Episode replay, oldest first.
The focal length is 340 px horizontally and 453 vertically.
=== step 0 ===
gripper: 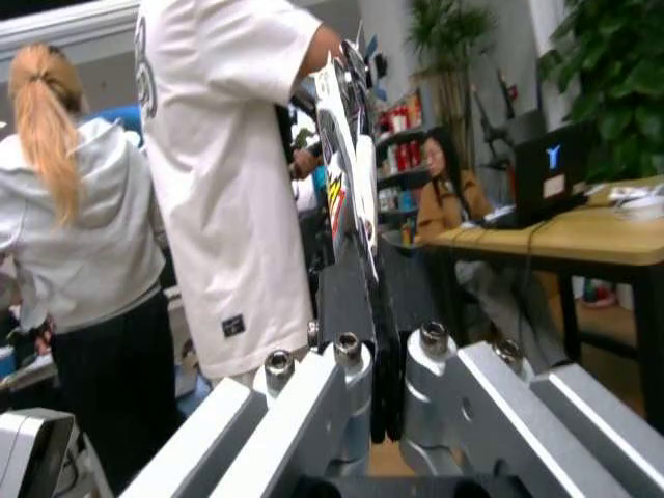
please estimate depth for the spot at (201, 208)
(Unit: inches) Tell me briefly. About 27.8 inches.
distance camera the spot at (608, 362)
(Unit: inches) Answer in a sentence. The camera is 69.5 inches from the spot at (608, 362).
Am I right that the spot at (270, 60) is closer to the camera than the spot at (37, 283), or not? Yes.
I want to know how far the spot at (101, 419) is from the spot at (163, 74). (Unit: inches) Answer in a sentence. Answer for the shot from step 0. That's roughly 36.4 inches.
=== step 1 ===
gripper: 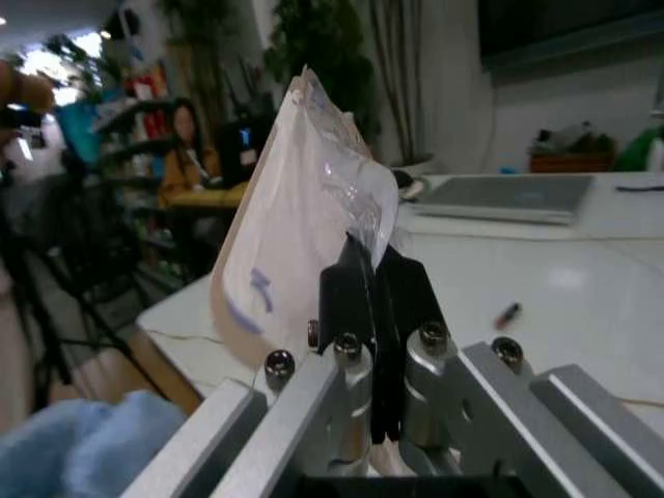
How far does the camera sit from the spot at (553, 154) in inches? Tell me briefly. Roughly 74.6 inches from the viewpoint.
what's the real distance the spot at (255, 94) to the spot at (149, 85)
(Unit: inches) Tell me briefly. About 44.5 inches.
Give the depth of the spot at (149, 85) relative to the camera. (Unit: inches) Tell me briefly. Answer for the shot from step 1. 107.4 inches or so.
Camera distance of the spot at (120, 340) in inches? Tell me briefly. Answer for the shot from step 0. Depth: 43.9 inches.
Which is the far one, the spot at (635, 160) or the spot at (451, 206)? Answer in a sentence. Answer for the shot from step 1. My answer is the spot at (635, 160).
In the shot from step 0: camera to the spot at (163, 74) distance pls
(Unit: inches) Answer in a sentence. It's about 26.6 inches away.
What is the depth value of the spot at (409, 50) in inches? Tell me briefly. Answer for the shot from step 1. 100.3 inches, roughly.
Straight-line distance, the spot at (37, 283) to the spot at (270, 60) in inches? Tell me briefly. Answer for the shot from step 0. Estimated: 36.1 inches.
